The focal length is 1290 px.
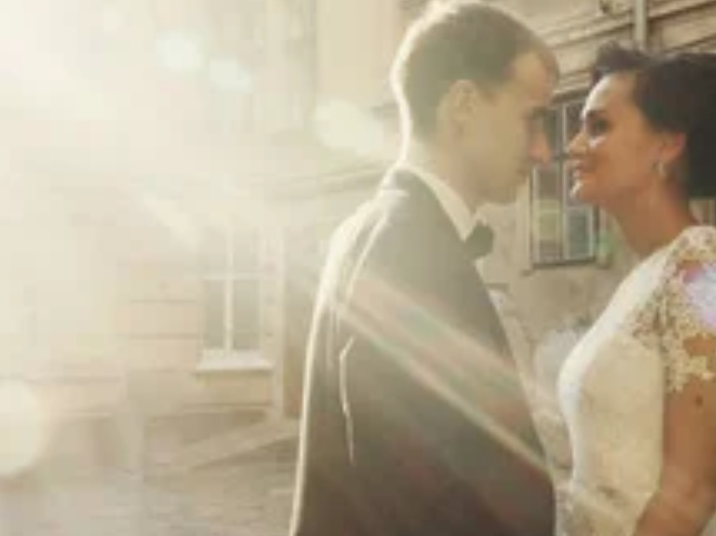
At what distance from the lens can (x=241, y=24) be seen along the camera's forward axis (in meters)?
20.7

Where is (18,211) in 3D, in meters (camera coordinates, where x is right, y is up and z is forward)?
(-4.12, 0.71, 16.26)

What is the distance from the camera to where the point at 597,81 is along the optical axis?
2.24m

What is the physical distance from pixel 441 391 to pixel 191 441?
16.4 meters

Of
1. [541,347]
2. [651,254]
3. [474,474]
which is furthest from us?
[541,347]

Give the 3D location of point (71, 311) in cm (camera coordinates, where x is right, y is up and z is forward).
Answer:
(-350, -52, 1643)

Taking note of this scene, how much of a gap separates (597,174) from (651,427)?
0.46 m

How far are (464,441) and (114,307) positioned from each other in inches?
613

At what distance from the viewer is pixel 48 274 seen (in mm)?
16230

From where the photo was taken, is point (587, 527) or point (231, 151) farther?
point (231, 151)

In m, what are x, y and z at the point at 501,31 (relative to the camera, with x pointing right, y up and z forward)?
(0.23, 0.38, 2.05)

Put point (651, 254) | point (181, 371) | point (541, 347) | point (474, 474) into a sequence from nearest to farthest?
point (474, 474)
point (651, 254)
point (541, 347)
point (181, 371)

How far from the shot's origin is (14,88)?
18.3m

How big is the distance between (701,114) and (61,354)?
1444 centimetres

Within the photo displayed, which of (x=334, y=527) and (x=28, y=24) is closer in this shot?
(x=334, y=527)

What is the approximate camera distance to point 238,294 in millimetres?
20011

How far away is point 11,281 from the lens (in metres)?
15.9

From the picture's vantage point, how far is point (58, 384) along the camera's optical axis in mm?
15318

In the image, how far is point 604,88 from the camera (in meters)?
2.20

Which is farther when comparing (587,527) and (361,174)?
(361,174)

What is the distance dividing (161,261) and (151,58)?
386 centimetres

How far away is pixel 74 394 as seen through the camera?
50.7ft

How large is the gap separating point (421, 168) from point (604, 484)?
0.58 meters
